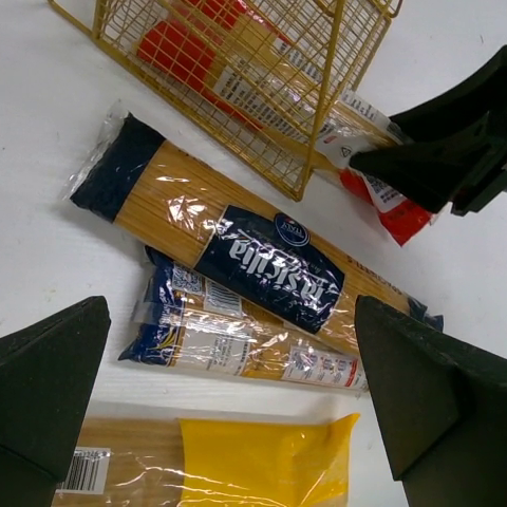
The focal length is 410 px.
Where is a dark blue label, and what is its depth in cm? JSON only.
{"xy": [263, 264], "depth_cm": 28.8}
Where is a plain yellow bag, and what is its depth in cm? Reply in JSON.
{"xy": [231, 465], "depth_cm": 27.1}
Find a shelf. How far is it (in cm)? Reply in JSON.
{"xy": [252, 63], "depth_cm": 29.3}
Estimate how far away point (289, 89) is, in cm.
30.1
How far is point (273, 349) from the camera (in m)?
0.30
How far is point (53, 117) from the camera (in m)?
0.28
